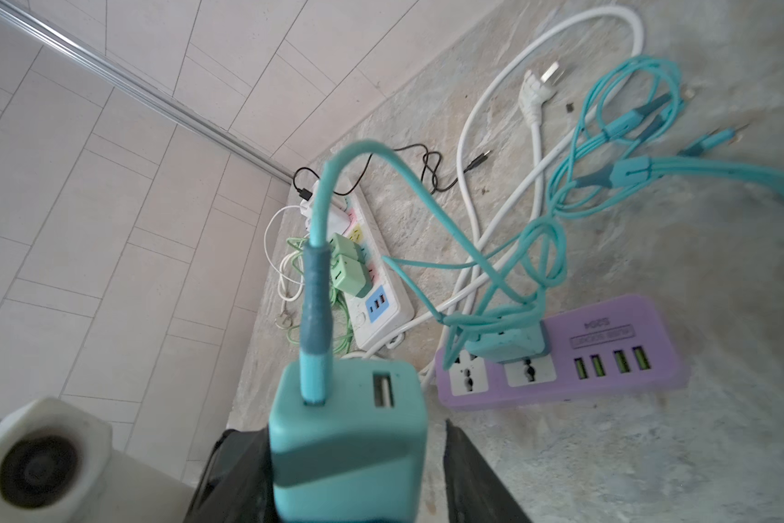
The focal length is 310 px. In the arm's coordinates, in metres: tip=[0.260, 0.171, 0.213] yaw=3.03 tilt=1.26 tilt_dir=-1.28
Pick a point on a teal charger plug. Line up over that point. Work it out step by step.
Teal charger plug: at (345, 430)
Where the gripper would land: (594, 469)
Error right in the picture ≈ 0.018 m (measured in the arm's xy plane; from this camera angle, the point appears left of the landing spot)
Error up in the picture ≈ 0.001 m
Picture right, in the arm's axes = (cos(yaw), sin(yaw)) = (cos(3.03), sin(3.03)) = (-0.994, 0.111)
Picture up, in the arm's axes = (-sin(yaw), cos(yaw)) = (-0.111, -0.994)
Move = error right × picture right + error up × picture up = 0.018 × (-0.994, 0.111) + 0.001 × (-0.111, -0.994) = (-0.018, 0.001) m
Target = tip + move = (0.260, 0.171) + (-0.018, 0.001) = (0.242, 0.172) m
Distance to move = √((-0.018)² + 0.001²) = 0.018 m
Lined up to begin with (within 0.02 m)? 0.018 < 0.02, so yes
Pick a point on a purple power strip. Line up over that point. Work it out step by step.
Purple power strip: at (603, 354)
Where the gripper would land: (594, 469)
Error right in the picture ≈ 0.036 m
Error up in the picture ≈ 0.055 m
Picture right, in the arm's axes = (cos(yaw), sin(yaw)) = (cos(3.03), sin(3.03)) = (-0.994, 0.111)
Picture up, in the arm's axes = (-sin(yaw), cos(yaw)) = (-0.111, -0.994)
Move = error right × picture right + error up × picture up = 0.036 × (-0.994, 0.111) + 0.055 × (-0.111, -0.994) = (-0.042, -0.051) m
Target = tip + move = (0.260, 0.171) + (-0.042, -0.051) = (0.218, 0.120) m
Distance to move = √((-0.042)² + (-0.051)²) = 0.066 m
Lined up to begin with (within 0.02 m)? 0.066 ≥ 0.02, so no
